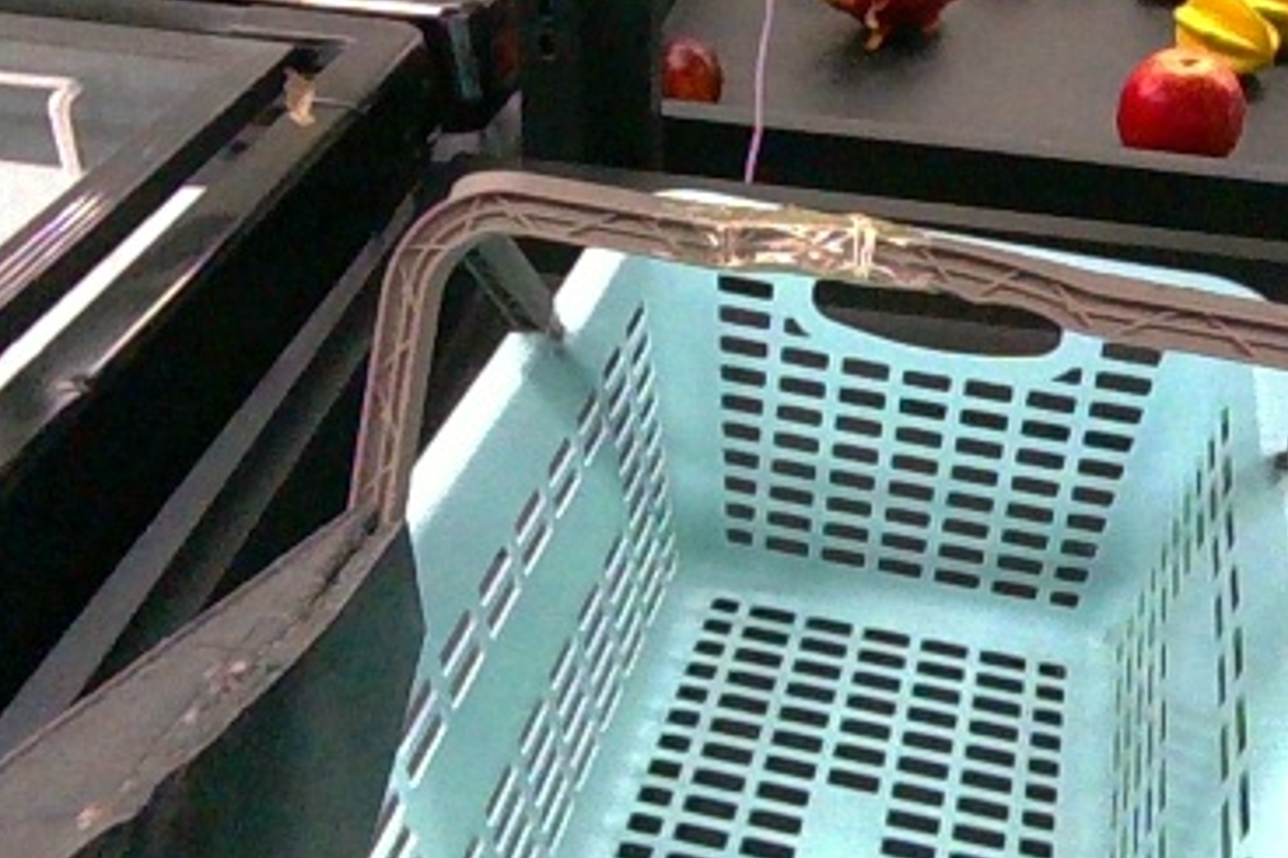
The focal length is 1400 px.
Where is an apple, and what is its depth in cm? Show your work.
Pixel: (1181, 103)
Endpoints: (1122, 93), (1244, 107)
Apparent size = sqrt((1244 - 1122)^2 + (107 - 93)^2) = 123 px
Actual size ≈ 9.4 cm
Depth = focal length * actual size / apparent size = 1400 * 9.4 / 123 = 107.0 cm
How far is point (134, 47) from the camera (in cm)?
87.4
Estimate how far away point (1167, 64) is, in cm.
110.2
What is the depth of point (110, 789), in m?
0.069
